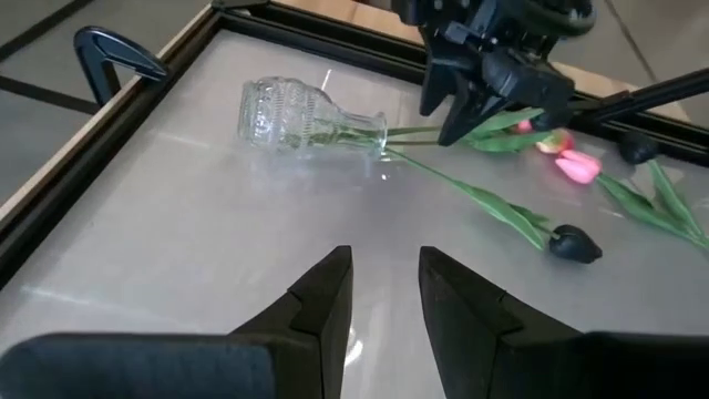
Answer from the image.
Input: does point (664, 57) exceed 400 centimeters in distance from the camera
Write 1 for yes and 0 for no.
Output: 0
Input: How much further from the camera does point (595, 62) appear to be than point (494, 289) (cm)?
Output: 250.7 centimeters.
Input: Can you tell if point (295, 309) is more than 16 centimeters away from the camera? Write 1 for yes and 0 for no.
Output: 0
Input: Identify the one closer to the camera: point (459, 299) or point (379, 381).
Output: Point (459, 299) is in front.
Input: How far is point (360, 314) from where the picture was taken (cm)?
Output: Point (360, 314) sits about 27.7 centimeters away.
